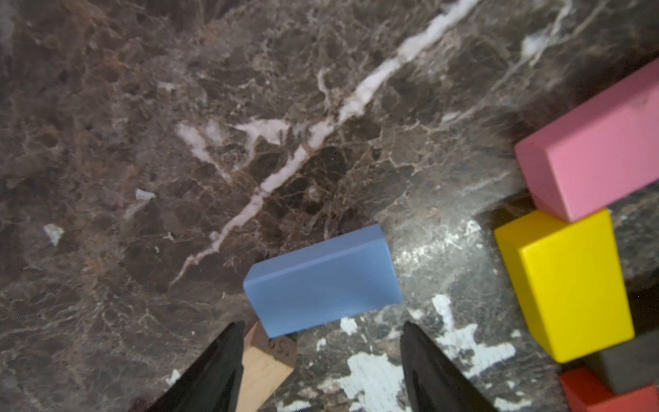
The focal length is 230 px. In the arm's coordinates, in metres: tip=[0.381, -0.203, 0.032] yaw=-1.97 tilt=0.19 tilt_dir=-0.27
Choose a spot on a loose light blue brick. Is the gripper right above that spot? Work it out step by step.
Loose light blue brick: pixel (321, 282)
Spot straight below the gripper: (322, 328)
Offset right in the image: about 0.001 m
Offset up in the image: about 0.022 m
Image right, in the arm's axes = (cos(yaw), sin(yaw)) = (cos(-1.97), sin(-1.97)) = (-0.389, -0.921)
Image up, in the arm's axes = (-sin(yaw), cos(yaw)) = (0.921, -0.389)
Move = offset right * image right + offset up * image up = 0.001 * (-0.389, -0.921) + 0.022 * (0.921, -0.389) = (0.020, -0.009) m
New position = tip + move = (0.381, -0.203) + (0.020, -0.009) = (0.401, -0.212) m
Distance to move = sqrt(0.020^2 + (-0.009)^2) = 0.022 m
Lined up (within 0.02 m)? 0.022 >= 0.02, so no
